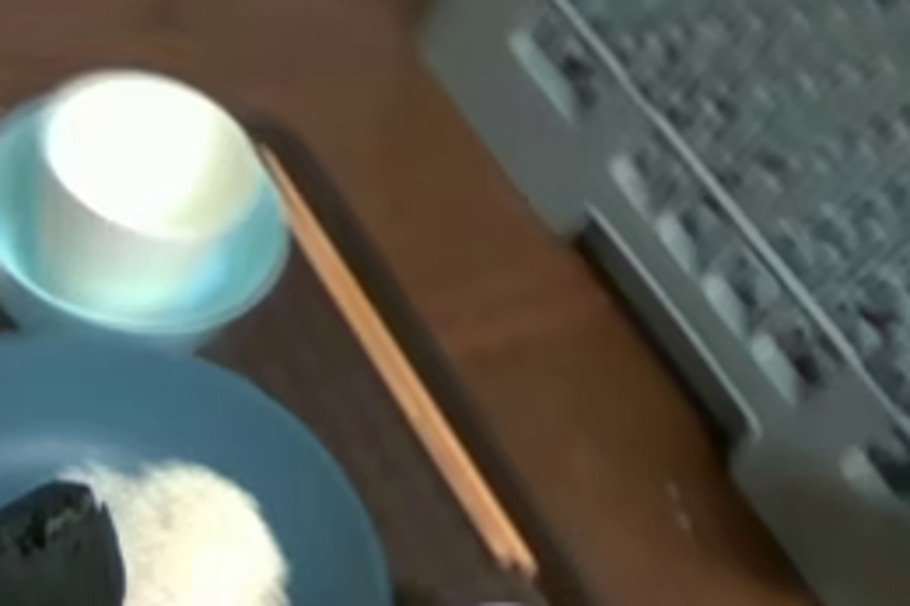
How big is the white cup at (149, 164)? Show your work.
Physical span ~ 9.3 cm
Edges: (145, 317), (152, 76)
Apparent span = sqrt((152 - 145)**2 + (317 - 76)**2) = 241 px
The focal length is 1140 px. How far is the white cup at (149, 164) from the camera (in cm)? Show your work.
Distance from the camera = focal length * physical span / apparent span = 1140 * 9.3 / 241 = 44.0 cm
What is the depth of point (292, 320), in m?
0.511
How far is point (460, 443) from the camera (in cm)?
50.9
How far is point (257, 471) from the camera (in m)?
0.423
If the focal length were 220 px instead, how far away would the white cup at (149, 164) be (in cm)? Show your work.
Distance from the camera = focal length * physical span / apparent span = 220 * 9.3 / 241 = 8.5 cm
